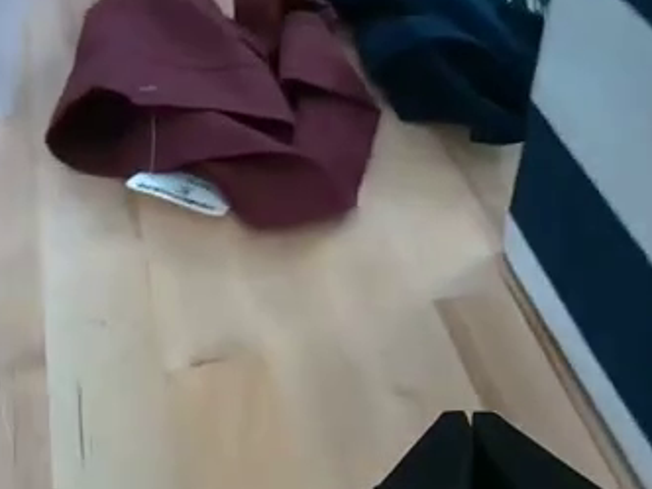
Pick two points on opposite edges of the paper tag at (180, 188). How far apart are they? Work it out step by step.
True span: about 5.0 cm
Opposite edges: (136, 174), (229, 205)
Span in the image = sqrt((229 - 136)^2 + (205 - 174)^2) = 98 px
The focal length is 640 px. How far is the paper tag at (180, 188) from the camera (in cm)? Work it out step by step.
Depth = focal length * true span / span in the image = 640 * 5.0 / 98 = 32.7 cm
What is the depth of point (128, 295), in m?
0.300
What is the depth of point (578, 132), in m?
0.265
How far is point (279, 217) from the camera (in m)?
0.335
